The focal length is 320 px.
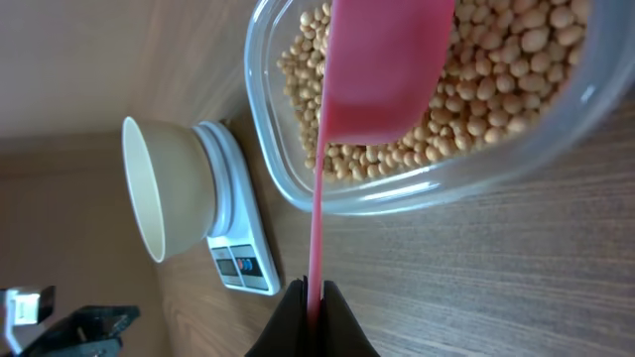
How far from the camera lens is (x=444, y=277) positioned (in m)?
0.19

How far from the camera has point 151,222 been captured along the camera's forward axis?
1.392ft

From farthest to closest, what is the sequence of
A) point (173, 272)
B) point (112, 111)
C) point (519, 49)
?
1. point (112, 111)
2. point (173, 272)
3. point (519, 49)

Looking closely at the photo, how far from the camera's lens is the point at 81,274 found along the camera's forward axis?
93.7cm

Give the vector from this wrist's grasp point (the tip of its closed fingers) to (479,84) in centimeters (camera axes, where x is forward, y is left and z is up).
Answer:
(2.7, -6.3, 7.1)

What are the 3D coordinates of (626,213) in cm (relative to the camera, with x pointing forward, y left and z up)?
(12.4, -12.2, -1.4)

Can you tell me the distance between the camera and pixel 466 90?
12.3 cm

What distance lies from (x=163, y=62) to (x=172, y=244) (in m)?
0.38

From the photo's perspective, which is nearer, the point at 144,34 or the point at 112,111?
the point at 144,34

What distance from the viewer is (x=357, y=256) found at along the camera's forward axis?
0.25 meters

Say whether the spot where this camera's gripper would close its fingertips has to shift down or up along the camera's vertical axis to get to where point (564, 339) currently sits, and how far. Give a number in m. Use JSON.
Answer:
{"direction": "down", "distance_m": 0.040}

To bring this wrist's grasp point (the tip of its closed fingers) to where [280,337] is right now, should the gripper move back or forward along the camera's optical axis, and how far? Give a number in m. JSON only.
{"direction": "back", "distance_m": 0.033}

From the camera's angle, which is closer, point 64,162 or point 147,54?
point 147,54

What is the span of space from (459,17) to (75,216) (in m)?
1.15

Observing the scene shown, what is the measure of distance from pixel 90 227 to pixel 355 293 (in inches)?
39.66

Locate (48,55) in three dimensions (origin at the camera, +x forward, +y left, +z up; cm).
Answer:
(61.0, 50.9, 23.6)

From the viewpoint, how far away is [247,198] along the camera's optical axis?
1.151 feet

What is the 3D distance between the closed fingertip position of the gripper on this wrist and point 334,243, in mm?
177

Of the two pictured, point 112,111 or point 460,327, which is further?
point 112,111

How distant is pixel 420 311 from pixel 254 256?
7.67 inches

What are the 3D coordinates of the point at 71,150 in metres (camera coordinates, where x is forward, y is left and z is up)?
(0.976, 0.742, 0.086)

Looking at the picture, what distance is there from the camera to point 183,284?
0.74 metres

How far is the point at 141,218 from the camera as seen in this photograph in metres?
0.42

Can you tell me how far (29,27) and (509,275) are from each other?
0.75 meters

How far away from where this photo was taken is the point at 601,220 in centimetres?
13.0

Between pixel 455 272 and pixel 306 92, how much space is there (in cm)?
13.5

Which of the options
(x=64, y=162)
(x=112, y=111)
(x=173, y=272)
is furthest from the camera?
(x=64, y=162)
